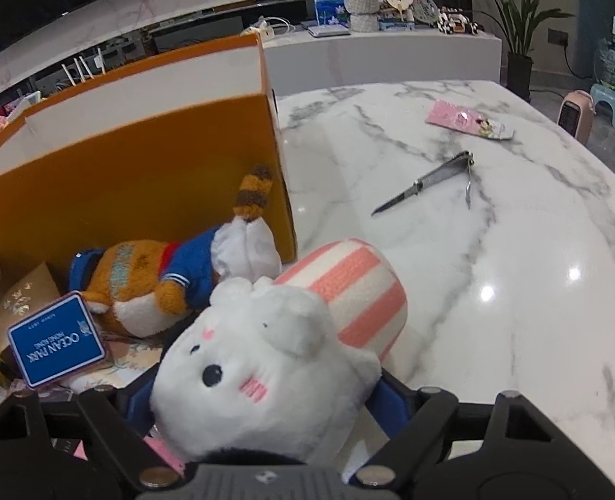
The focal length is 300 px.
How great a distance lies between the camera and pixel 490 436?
0.062 metres

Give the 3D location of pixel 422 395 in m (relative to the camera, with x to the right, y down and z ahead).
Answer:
(0.041, 0.049, 0.092)

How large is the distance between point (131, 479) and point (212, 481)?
0.018m

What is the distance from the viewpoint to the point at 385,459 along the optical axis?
0.057m

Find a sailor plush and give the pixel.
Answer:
[171,275]

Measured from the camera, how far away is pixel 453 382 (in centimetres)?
13.4

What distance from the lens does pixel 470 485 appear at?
4.4 centimetres

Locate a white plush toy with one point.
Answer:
(264,378)

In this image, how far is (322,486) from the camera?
4.7cm

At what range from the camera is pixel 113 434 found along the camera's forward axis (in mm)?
55

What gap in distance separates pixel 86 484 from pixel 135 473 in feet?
0.039

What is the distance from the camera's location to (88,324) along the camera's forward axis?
0.423ft

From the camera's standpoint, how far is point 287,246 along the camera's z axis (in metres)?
0.191

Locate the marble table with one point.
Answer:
(521, 270)

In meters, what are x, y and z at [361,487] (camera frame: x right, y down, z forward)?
(0.013, 0.048, 0.048)

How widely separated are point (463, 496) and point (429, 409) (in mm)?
39

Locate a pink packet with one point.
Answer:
(469, 120)
